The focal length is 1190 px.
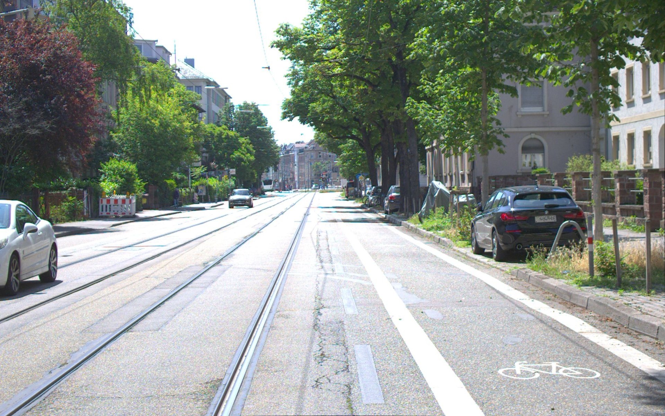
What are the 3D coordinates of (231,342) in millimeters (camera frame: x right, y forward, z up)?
(-910, 10897, -1264)

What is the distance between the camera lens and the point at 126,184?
70052 mm

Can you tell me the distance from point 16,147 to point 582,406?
43475mm

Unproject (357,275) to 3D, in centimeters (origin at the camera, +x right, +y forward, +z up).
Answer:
(43, 1867, -111)

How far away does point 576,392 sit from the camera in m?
8.42

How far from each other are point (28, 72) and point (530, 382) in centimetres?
3993

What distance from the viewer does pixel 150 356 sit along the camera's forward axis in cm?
1012

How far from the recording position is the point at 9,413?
780 cm

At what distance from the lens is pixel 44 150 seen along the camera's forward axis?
158 ft

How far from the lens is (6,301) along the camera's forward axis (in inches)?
599

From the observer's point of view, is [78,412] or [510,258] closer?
[78,412]

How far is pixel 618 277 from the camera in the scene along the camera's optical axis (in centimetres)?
1605

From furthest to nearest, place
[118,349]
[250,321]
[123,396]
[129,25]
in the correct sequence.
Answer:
[129,25] > [250,321] > [118,349] > [123,396]

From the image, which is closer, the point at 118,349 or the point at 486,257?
the point at 118,349

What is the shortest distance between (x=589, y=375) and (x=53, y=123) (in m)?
41.2

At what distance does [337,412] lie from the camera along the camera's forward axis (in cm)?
761

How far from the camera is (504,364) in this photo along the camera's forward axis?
952 centimetres

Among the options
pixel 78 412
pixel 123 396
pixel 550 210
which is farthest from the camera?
pixel 550 210

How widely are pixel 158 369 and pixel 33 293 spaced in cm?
720

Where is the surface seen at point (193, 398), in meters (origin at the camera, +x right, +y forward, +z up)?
(-0.95, 8.24, -1.34)

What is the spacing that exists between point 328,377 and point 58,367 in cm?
231

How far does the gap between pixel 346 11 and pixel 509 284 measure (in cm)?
4168

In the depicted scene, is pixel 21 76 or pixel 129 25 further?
pixel 129 25
